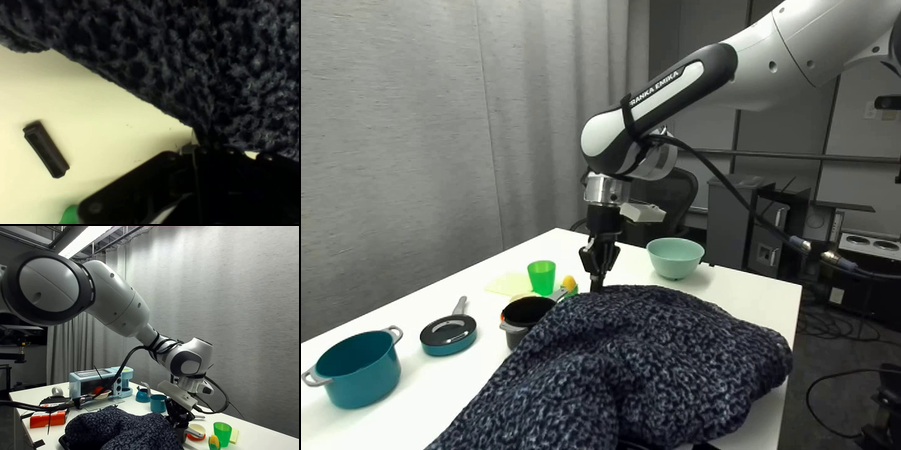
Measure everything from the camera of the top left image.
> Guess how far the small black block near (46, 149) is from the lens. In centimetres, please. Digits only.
26.3
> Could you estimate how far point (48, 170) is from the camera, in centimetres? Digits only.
26.8
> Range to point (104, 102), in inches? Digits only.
11.0
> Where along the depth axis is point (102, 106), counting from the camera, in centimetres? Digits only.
28.0
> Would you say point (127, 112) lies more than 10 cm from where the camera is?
Yep
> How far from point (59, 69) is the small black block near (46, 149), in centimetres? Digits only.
9.1
